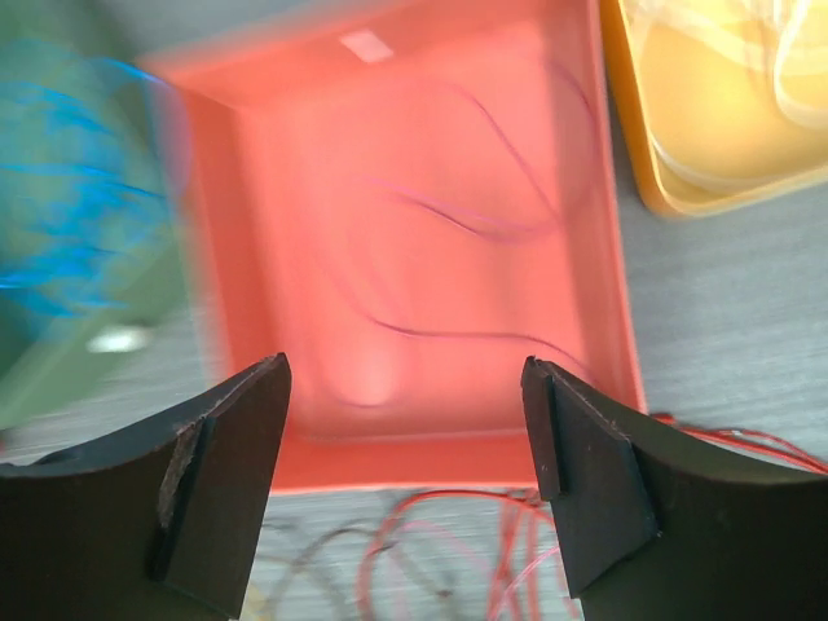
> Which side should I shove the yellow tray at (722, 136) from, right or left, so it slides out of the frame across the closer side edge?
Left
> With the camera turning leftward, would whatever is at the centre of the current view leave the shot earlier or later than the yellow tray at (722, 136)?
Later
